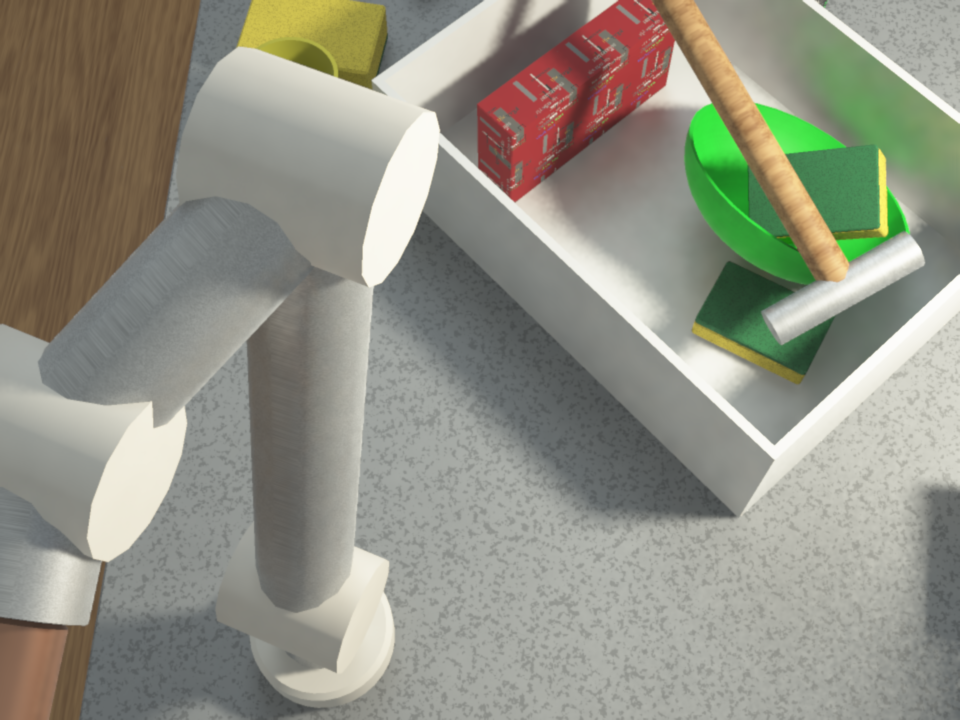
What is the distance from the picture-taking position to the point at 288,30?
1.05 m

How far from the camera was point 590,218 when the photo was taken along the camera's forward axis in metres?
1.02

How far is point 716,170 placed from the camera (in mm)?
1006

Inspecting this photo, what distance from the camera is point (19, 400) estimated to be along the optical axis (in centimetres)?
48.8

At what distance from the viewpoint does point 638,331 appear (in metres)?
0.85

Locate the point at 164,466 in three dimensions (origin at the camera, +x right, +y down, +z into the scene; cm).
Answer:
(-13.3, 4.5, 53.5)

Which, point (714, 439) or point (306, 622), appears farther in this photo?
point (714, 439)

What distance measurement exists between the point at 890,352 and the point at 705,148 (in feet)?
0.79

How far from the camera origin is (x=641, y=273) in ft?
3.28

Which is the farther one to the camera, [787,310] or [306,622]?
[787,310]

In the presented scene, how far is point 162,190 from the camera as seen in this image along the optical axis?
2.02 m

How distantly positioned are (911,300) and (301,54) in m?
0.51

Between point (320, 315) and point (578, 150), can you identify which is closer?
point (320, 315)

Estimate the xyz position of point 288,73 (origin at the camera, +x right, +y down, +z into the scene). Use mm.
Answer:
(-73, -110, 487)

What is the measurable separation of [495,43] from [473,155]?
3.64 inches

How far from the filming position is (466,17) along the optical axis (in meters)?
0.96

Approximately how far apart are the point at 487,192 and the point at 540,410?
171 mm
